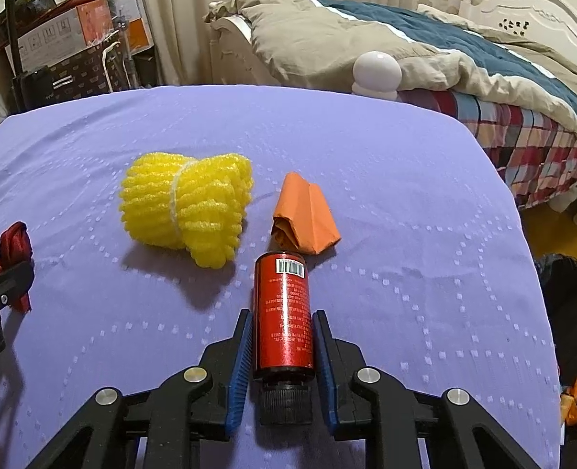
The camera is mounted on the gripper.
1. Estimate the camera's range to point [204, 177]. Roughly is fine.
12 centimetres
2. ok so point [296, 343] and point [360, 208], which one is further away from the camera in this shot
point [360, 208]
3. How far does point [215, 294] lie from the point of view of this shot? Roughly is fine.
14 centimetres
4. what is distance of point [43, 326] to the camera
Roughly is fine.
12 centimetres
